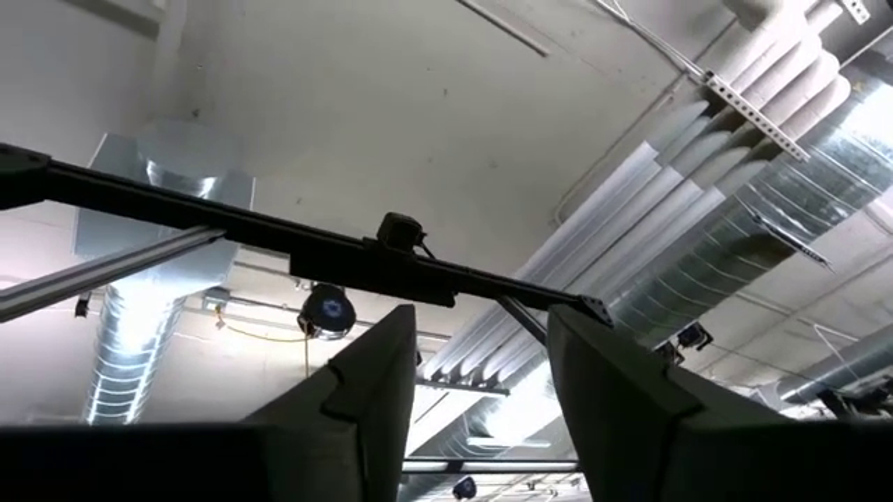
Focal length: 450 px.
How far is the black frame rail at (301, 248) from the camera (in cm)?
60.6
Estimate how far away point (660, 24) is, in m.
1.92
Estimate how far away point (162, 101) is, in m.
1.74
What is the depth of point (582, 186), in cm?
246.5
